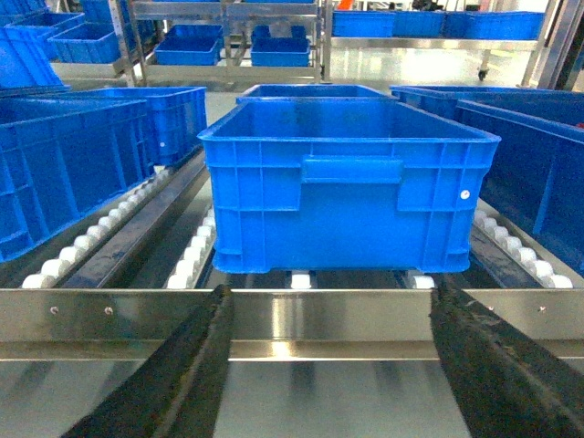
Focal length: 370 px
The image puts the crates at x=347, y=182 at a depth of 0.38 meters.
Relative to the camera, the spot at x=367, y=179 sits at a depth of 0.38 meters.
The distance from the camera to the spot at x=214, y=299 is 0.09 meters.
